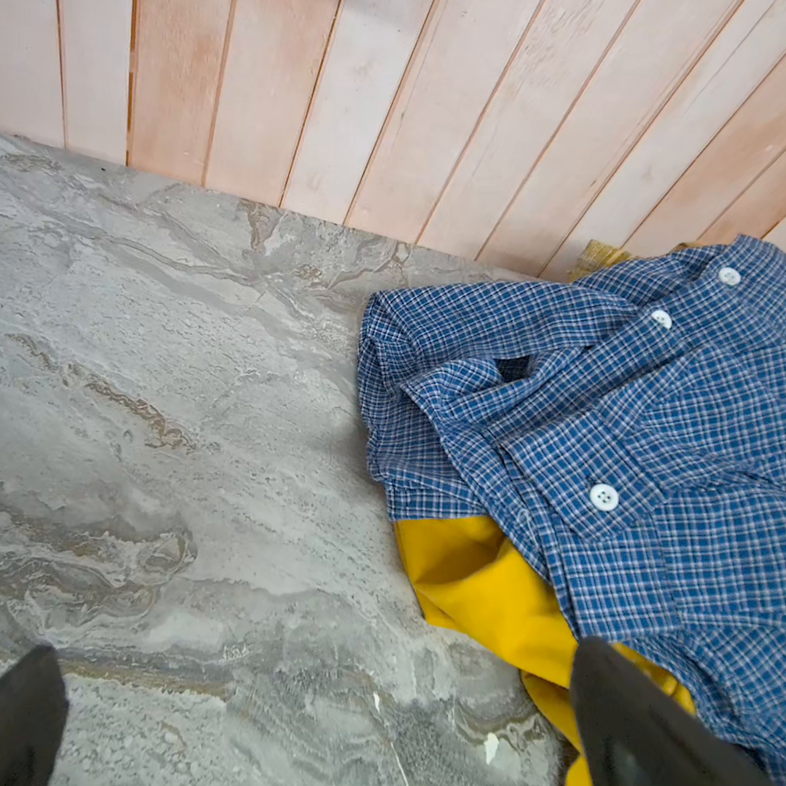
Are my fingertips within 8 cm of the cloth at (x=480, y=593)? No.
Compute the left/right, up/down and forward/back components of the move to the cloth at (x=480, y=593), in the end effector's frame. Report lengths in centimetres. 8.2 cm to the right, then 11.3 cm down, then 11.6 cm forward.
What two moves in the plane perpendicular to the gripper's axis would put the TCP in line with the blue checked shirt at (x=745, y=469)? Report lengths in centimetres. 21.7 cm to the right, then 6.7 cm down.
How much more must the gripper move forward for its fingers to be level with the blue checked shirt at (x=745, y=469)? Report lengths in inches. About 5.7 in.
